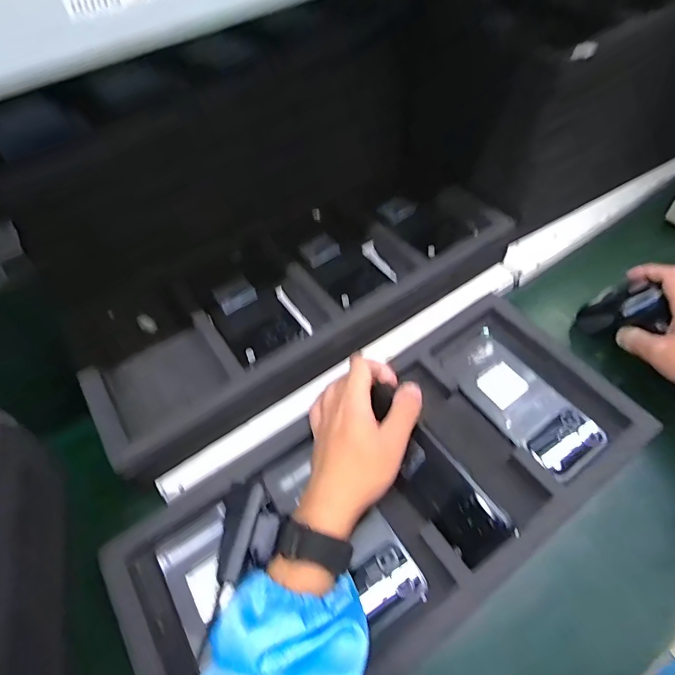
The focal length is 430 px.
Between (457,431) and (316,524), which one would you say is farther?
(457,431)

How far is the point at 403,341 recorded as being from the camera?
19.43 inches

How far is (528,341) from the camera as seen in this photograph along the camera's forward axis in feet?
1.58

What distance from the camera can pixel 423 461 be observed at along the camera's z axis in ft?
1.24

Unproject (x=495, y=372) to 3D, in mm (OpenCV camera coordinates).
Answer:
(169, 38, 466)

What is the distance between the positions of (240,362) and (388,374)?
14.1 cm

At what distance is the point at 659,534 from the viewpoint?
0.39 m

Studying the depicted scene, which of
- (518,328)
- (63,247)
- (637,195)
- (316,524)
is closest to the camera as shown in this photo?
(316,524)

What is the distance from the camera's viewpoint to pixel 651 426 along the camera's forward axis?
402mm

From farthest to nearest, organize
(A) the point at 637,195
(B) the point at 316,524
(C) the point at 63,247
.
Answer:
(A) the point at 637,195 > (C) the point at 63,247 > (B) the point at 316,524

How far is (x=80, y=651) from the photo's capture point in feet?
1.19

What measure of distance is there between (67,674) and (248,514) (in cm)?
19.4

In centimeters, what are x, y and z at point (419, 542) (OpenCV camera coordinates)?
(7.0, 17.7, 37.5)

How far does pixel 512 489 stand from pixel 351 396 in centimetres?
17.8

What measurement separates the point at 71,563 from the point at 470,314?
0.46m

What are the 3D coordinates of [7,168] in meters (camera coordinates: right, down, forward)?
(-0.306, -0.156, 0.402)

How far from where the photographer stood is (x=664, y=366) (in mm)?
417

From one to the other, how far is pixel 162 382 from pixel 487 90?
0.47 metres

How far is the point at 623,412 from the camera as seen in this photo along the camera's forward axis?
0.42 meters

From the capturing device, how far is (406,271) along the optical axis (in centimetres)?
48.9

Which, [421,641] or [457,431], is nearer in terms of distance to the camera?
[421,641]

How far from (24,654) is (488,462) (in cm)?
38.8

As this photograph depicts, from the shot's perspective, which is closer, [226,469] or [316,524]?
[316,524]
